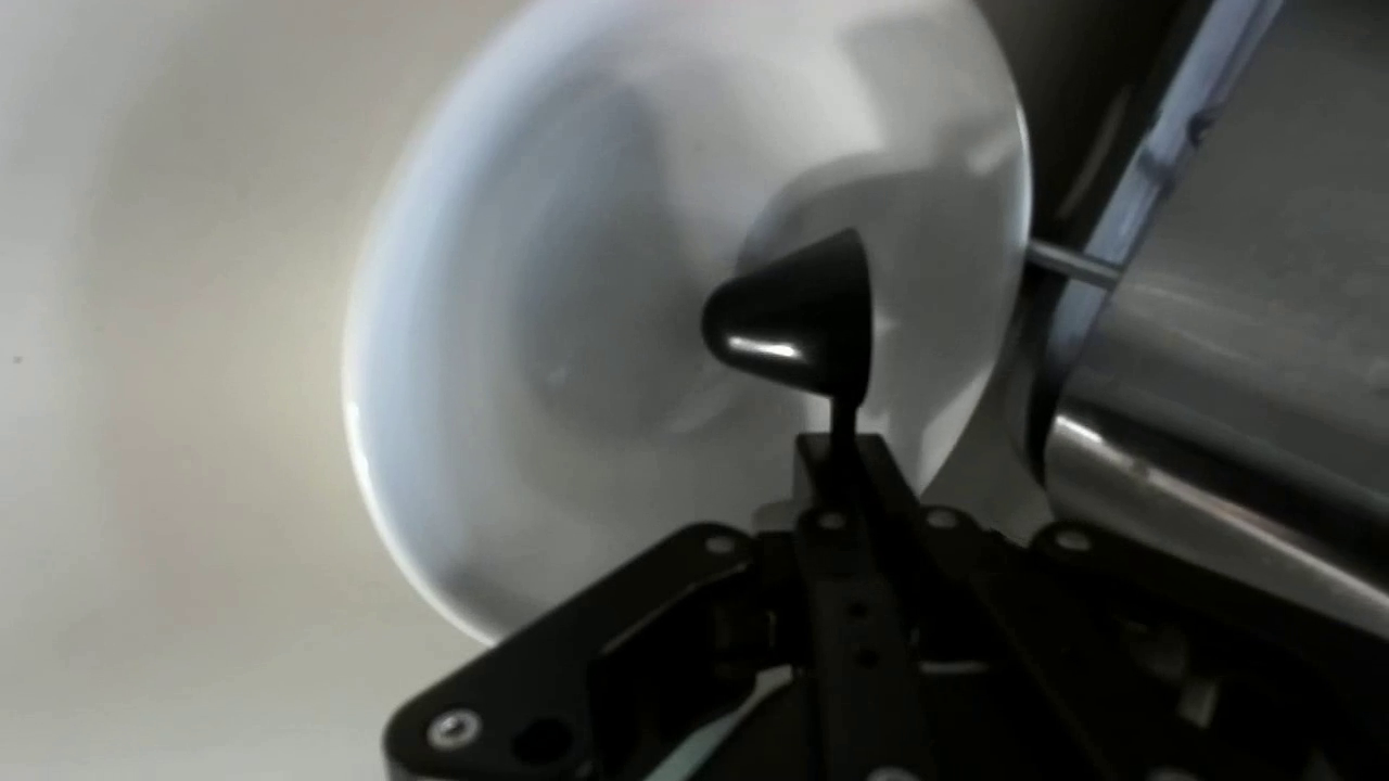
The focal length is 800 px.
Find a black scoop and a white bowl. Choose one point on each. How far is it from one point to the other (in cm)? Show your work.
Black scoop: at (798, 327), depth ~ 14.8 cm
White bowl: at (586, 522), depth ~ 16.5 cm
Gap across the image ~ 5.7 cm
Depth gap = 16.5 - 14.8 = 1.7 cm
Total distance = sqrt(gap across the image**2 + depth gap**2) = sqrt(5.7**2 + 1.7**2) = 5.9 cm
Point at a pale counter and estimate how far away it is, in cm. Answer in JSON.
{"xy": [195, 433], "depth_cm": 12.9}
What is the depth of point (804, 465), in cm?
15.6
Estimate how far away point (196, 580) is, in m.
0.14
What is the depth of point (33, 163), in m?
0.10
